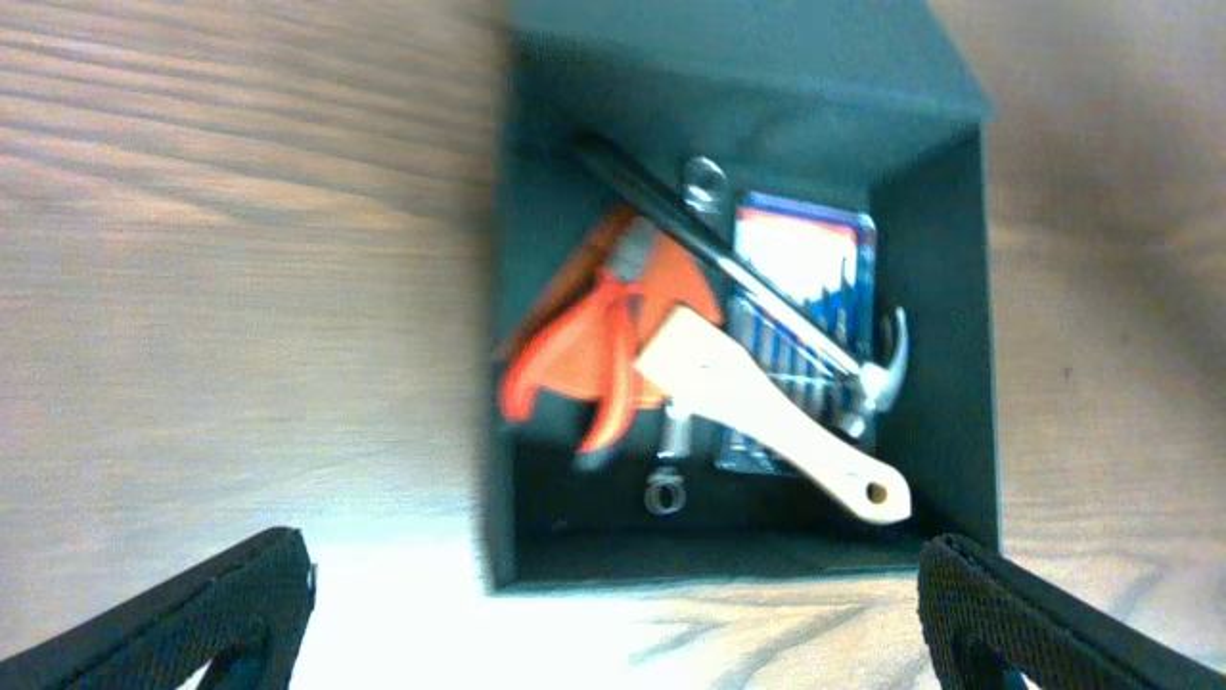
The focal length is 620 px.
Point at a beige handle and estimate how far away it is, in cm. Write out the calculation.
Position in the image: (696, 363)
Edge pixels: (656, 333), (903, 519)
Apparent size = √((903 − 656)² + (519 − 333)²) = 309 px
Physical size ≈ 12.8 cm
Depth = focal length × physical size ÷ apparent size = 620 × 12.8 ÷ 309 = 25.7 cm
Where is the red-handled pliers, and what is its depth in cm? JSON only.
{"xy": [602, 307], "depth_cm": 26.1}
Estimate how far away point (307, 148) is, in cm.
26.5
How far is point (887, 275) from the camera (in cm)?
30.7
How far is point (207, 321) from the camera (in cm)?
24.9
